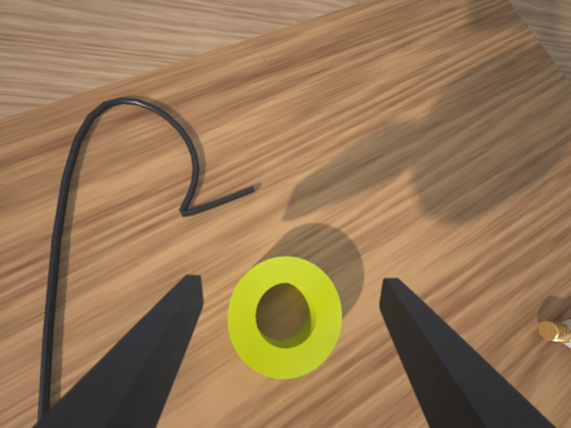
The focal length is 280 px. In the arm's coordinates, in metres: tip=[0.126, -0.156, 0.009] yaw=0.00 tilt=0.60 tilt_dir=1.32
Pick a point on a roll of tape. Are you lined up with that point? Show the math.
Roll of tape: pixel (300, 345)
Where the gripper would land if it went straight down: (275, 286)
Gap right in the image ≈ 0.010 m
Gap up in the image ≈ -0.028 m
Image right, in the arm's axes = (cos(yaw), sin(yaw)) = (cos(0.00), sin(0.00)) = (1.000, 0.000)
Image up, in the arm's axes = (-sin(yaw), cos(yaw)) = (0.000, 1.000)
Move = gap right * image right + gap up * image up = 0.010 * (1.000, 0.000) + (-0.028) * (0.000, 1.000) = (0.010, -0.028) m
Goal = tip + move = (0.126, -0.156) + (0.010, -0.028) = (0.136, -0.184) m
Distance to move = sqrt(0.010^2 + (-0.028)^2) = 0.030 m
Lined up (within 0.02 m)? 0.030 >= 0.02, so no
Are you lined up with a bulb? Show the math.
Bulb: pixel (556, 331)
Where the gripper would land if it went straight down: (275, 286)
Gap right in the image ≈ 0.173 m
Gap up in the image ≈ -0.025 m
Image right, in the arm's axes = (cos(yaw), sin(yaw)) = (cos(0.00), sin(0.00)) = (1.000, 0.000)
Image up, in the arm's axes = (-sin(yaw), cos(yaw)) = (0.000, 1.000)
Move = gap right * image right + gap up * image up = 0.173 * (1.000, 0.000) + (-0.025) * (0.000, 1.000) = (0.173, -0.025) m
Goal = tip + move = (0.126, -0.156) + (0.173, -0.025) = (0.299, -0.181) m
Distance to move = sqrt(0.173^2 + (-0.025)^2) = 0.175 m
Lined up (within 0.02 m)? 0.175 >= 0.02, so no
